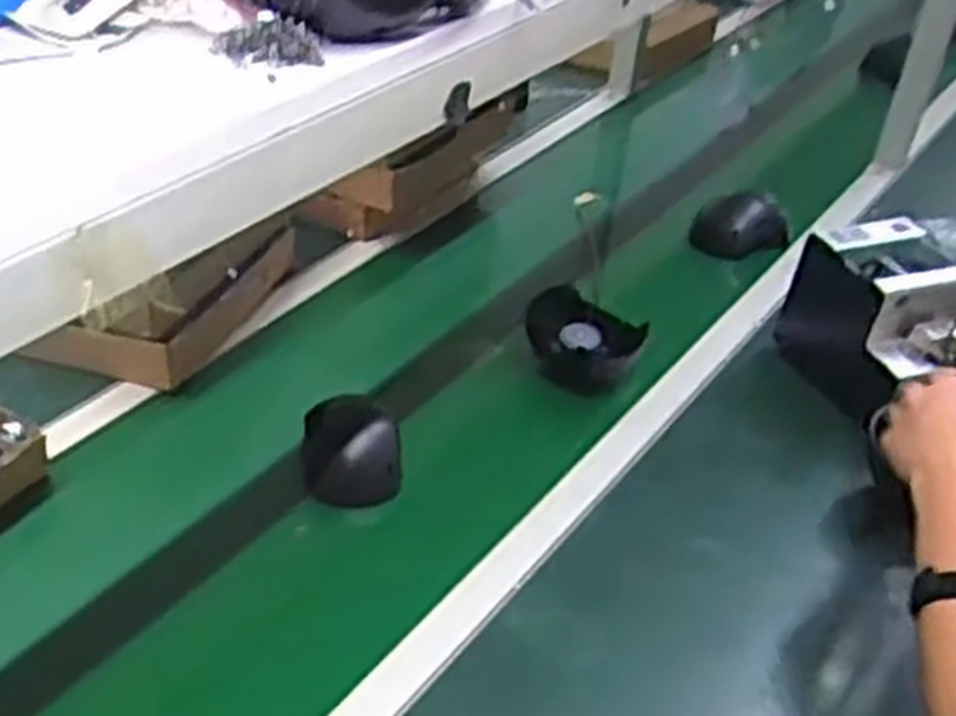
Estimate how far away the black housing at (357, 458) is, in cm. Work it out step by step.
Opposite edges: (350, 394), (350, 509)
Real size ≈ 11.1 cm
Size in the image = 509 - 394 = 115 px
Focal length ≈ 1130 px
Depth = focal length * real size / size in the image = 1130 * 11.1 / 115 = 109.1 cm
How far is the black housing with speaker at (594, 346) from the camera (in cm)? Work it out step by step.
Opposite edges: (525, 314), (631, 365)
Real size ≈ 12.5 cm
Size in the image = sqrt((631 - 525)^2 + (365 - 314)^2) = 118 px
Depth = focal length * real size / size in the image = 1130 * 12.5 / 118 = 119.7 cm
